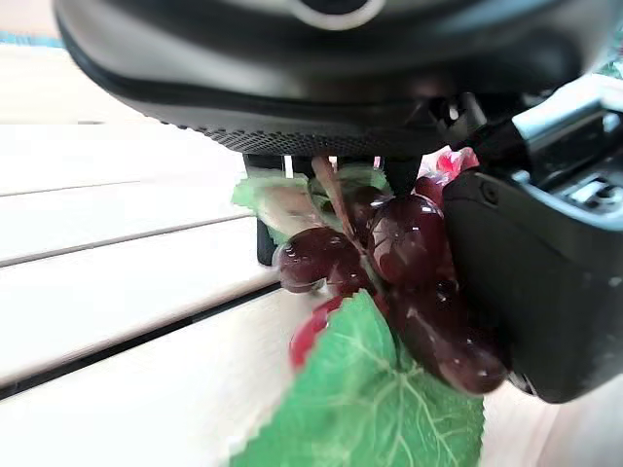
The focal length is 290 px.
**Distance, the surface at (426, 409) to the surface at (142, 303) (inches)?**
4.2 in.

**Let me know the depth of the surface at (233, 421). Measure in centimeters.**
8.8 cm.

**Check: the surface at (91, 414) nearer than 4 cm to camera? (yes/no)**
No.

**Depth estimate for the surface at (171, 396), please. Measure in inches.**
3.6 in.

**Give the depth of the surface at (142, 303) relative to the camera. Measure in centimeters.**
11.6 cm.

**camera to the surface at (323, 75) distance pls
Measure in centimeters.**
4.9 cm.

